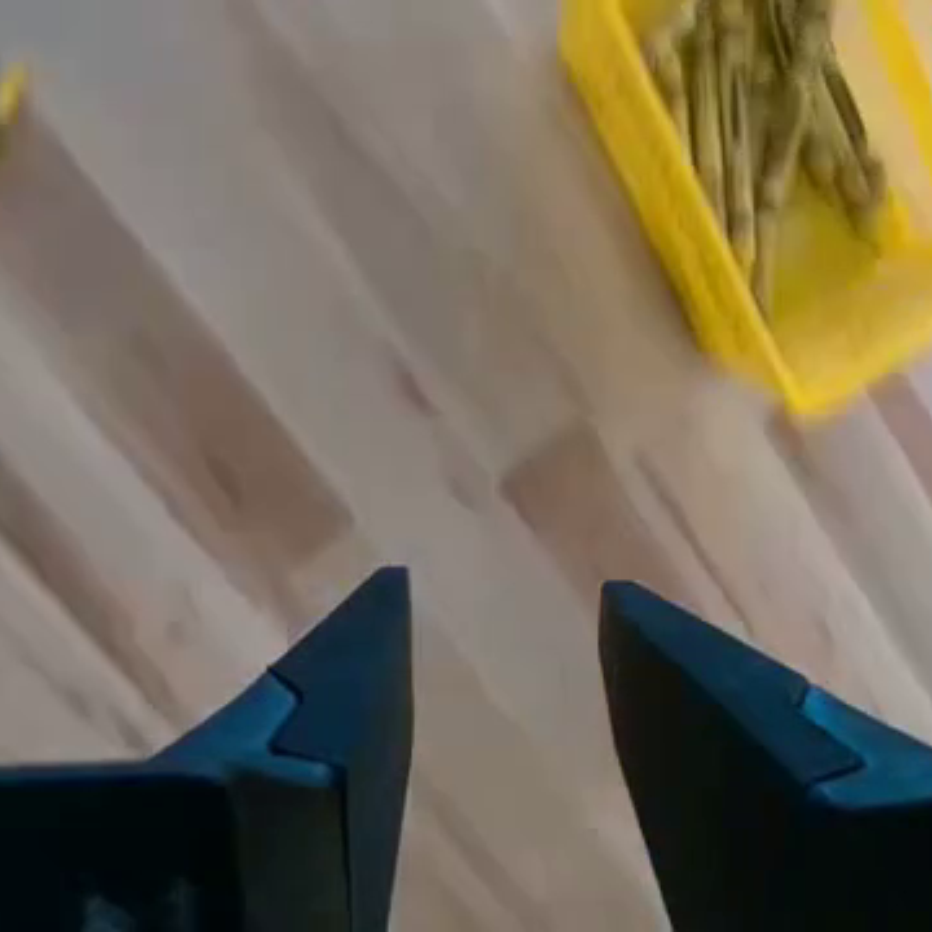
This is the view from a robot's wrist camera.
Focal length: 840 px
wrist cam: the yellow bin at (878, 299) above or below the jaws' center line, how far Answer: 0.4 inches up.
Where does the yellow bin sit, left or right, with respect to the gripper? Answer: Right.
